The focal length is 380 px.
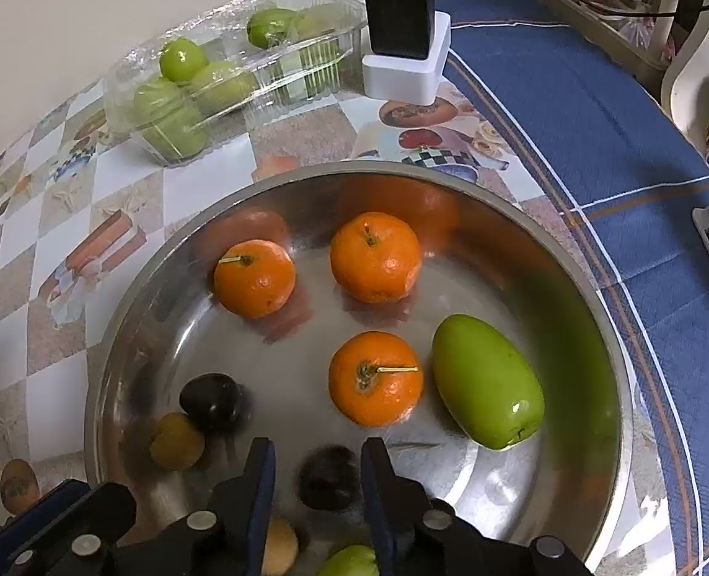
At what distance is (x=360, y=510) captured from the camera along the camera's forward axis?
13.9 cm

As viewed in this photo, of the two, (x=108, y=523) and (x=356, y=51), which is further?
(x=356, y=51)

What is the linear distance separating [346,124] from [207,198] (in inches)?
3.97

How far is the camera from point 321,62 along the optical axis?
0.733 feet

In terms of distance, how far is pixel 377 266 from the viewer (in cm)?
15.4

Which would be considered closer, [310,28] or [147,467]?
[147,467]

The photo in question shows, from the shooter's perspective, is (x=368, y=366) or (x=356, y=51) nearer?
(x=368, y=366)

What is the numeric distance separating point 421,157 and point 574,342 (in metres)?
0.13

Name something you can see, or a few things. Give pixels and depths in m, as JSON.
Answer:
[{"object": "steel bowl", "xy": [118, 360], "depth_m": 0.151}]

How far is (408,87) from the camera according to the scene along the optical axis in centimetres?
23.0

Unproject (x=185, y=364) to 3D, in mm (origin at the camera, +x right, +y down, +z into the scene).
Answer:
(-84, 36, 173)

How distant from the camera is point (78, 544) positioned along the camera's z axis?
0.05 meters

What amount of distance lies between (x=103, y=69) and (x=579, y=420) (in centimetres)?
56.0

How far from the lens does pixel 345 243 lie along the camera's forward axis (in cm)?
15.9

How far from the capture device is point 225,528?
0.221 ft

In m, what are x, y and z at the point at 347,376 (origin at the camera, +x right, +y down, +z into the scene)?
(-0.002, 0.032, 0.135)

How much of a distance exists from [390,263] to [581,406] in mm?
102

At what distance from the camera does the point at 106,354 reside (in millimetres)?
147
